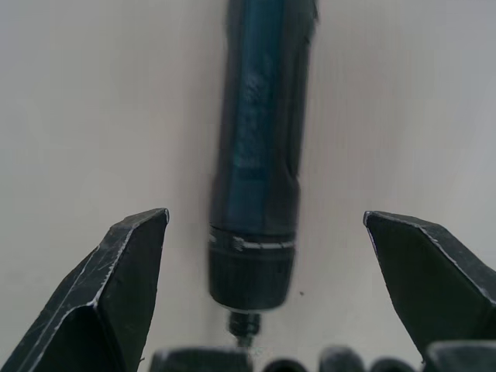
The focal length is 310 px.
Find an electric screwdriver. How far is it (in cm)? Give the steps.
Location: (256, 194)
Opposite edges: (217, 167), (297, 174)
Span in pixels = √((297 − 217)² + (174 − 167)²) = 80 px
Physical span ≈ 3.3 cm
Depth = focal length × physical span ÷ span in pixels = 310 × 3.3 ÷ 80 = 12.8 cm
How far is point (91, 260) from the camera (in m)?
0.065
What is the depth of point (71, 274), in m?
0.063
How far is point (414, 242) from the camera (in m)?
0.077
